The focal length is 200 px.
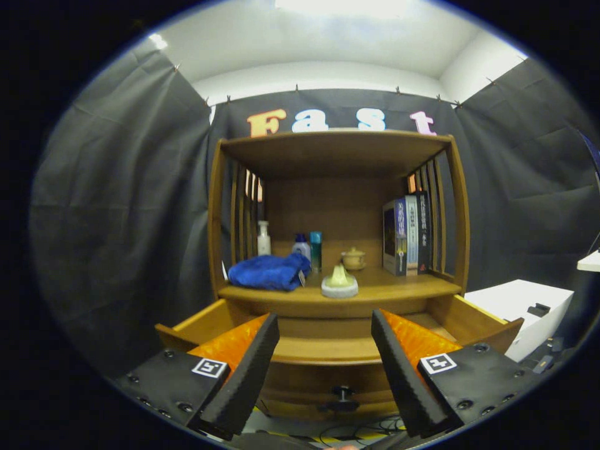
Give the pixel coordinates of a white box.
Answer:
[519,304]

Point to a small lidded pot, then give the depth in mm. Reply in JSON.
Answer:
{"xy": [353, 257], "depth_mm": 636}

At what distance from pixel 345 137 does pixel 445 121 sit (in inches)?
52.98

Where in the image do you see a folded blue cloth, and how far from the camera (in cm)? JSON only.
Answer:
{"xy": [269, 272], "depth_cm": 44.9}

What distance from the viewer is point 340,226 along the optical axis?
74.8cm

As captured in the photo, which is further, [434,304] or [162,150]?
[162,150]

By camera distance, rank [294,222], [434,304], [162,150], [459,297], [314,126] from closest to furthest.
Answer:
[459,297], [434,304], [294,222], [162,150], [314,126]

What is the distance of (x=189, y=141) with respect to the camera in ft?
3.598

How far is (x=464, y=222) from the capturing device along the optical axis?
1.108 ft

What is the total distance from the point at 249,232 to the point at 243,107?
1336 millimetres

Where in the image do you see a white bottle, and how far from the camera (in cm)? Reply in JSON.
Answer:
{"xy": [262, 238], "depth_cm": 67.8}

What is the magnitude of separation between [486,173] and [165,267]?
2.107 meters

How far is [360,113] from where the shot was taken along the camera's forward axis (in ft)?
3.850

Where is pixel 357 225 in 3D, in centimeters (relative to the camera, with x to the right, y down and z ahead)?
(21.1, 0.0, 73.8)

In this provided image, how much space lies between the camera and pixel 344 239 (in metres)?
0.744

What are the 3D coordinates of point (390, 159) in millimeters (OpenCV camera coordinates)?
(258, -225, 526)

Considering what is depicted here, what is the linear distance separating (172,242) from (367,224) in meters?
0.964

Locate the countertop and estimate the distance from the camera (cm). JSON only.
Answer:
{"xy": [395, 289], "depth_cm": 39.7}

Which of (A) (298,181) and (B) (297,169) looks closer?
(B) (297,169)

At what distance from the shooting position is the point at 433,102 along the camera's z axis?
1082 mm

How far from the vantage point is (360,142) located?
0.437 m

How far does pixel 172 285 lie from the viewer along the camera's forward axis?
872 millimetres
